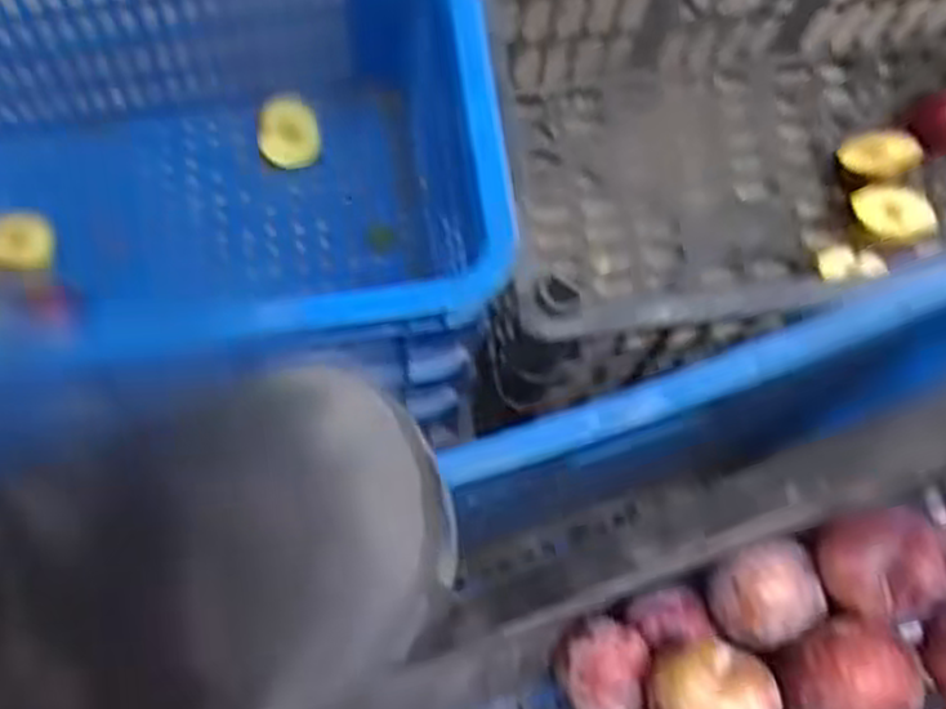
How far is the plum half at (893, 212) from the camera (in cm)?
81.1
